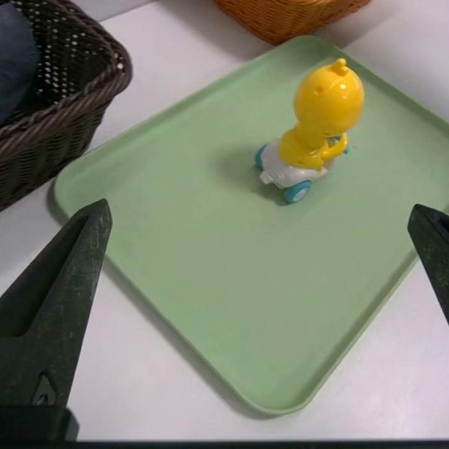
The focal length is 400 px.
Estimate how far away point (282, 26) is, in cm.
46.5
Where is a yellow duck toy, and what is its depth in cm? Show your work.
Pixel: (295, 158)
Edge pixels: (278, 187), (353, 72)
Apparent span = sqrt((353 - 278)**2 + (187 - 72)**2) = 137 px
Physical span ~ 10.9 cm
Distance = focal length * physical span / apparent span = 400 * 10.9 / 137 = 31.8 cm
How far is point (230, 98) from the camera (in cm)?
43.4
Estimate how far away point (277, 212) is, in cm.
36.5
